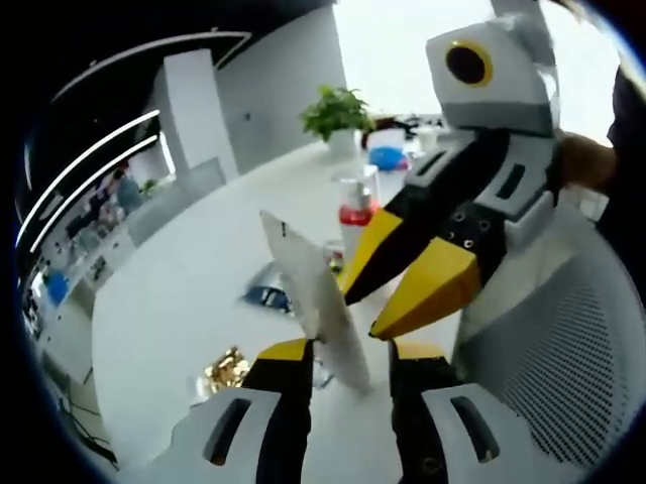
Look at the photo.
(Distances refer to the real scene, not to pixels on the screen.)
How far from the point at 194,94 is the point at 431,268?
Just about 2.940m.
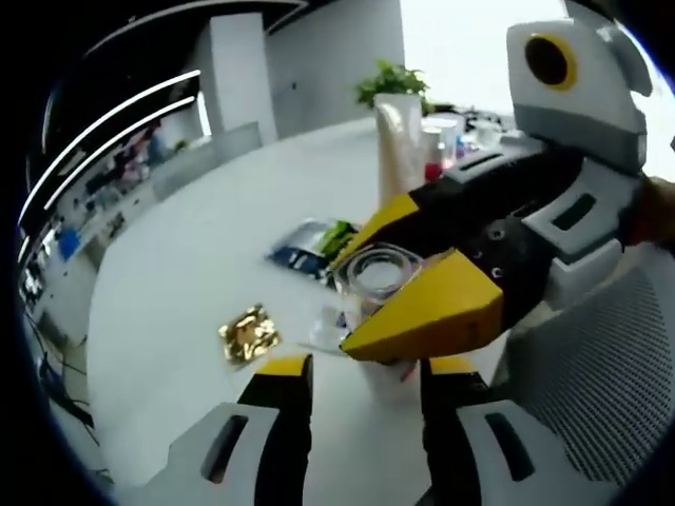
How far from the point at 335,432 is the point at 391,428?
Just about 0.043m.
